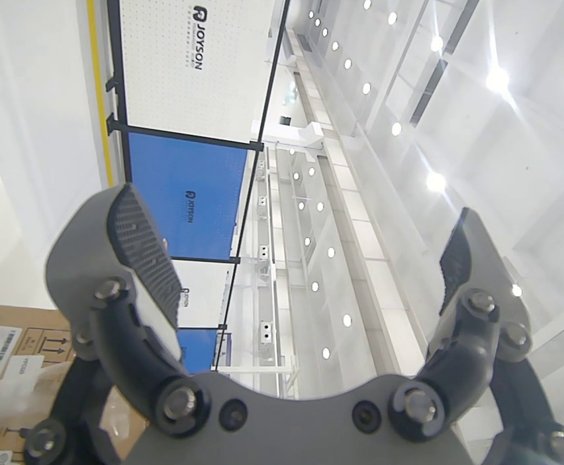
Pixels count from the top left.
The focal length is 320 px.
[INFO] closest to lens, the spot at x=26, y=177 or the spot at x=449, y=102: spot at x=26, y=177
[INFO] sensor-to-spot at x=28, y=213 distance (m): 1.6
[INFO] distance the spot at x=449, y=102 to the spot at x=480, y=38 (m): 1.1
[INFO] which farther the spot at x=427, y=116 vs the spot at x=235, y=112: spot at x=427, y=116
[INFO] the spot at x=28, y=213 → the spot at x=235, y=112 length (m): 1.5
